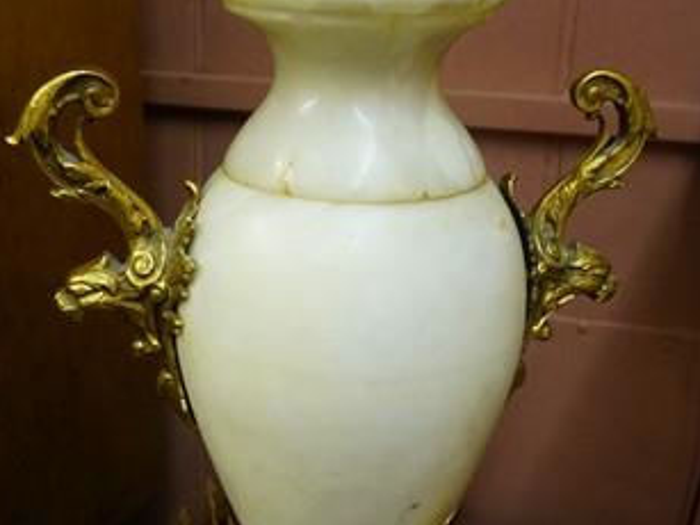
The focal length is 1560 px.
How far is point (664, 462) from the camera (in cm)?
84.2
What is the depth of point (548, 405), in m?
0.845
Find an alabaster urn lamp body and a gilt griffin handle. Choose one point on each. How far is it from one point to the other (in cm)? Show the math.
Alabaster urn lamp body: at (345, 430), depth ≈ 54.7 cm
Gilt griffin handle: at (135, 220), depth ≈ 56.7 cm
Difference across the image ≈ 10.7 cm
Depth difference = 56.7 - 54.7 = 2.0 cm
Total distance = √(difference across the image² + depth difference²) = √(10.7² + 2.0²) = 10.9 cm
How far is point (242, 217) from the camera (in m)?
0.551
